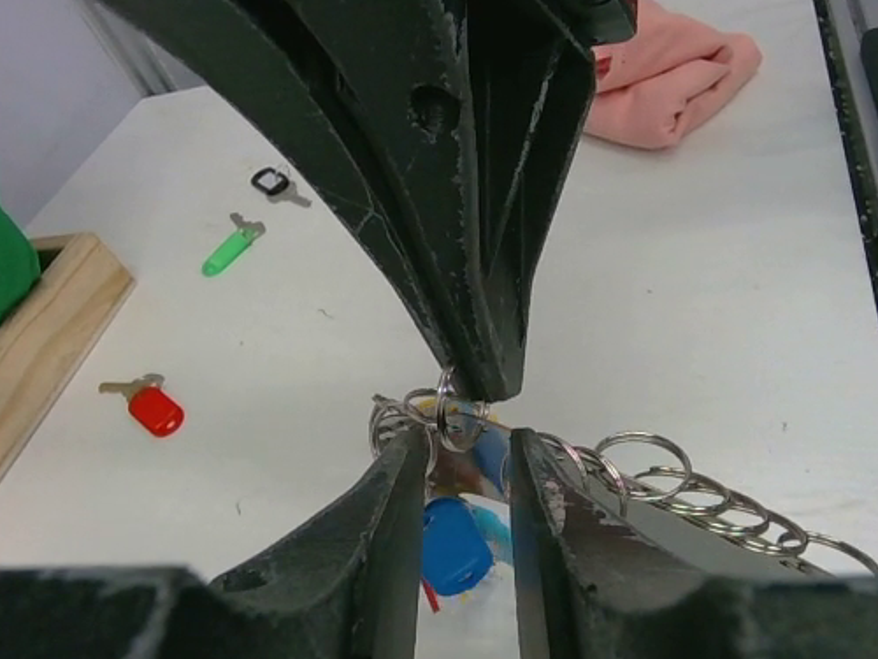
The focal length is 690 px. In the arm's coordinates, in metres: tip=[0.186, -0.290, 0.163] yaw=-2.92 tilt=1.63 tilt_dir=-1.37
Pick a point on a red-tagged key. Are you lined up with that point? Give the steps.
Red-tagged key: at (151, 406)
Where the gripper would land if lowered straight down: (465, 442)
Gap right in the picture ≈ -0.250 m
Gap up in the picture ≈ 0.175 m
Picture right, in the arm's axes = (cos(yaw), sin(yaw)) = (cos(-2.92), sin(-2.92)) = (-0.976, -0.220)
Picture up, in the arm's axes = (-sin(yaw), cos(yaw)) = (0.220, -0.976)
Move = gap right × picture right + gap up × picture up = -0.250 × (-0.976, -0.220) + 0.175 × (0.220, -0.976) = (0.282, -0.116) m
Goal = tip + move = (0.186, -0.290) + (0.282, -0.116) = (0.468, -0.406) m
Distance to move = √(0.282² + (-0.116)²) = 0.305 m
Lined up (within 0.02 m)? 0.305 ≥ 0.02, so no
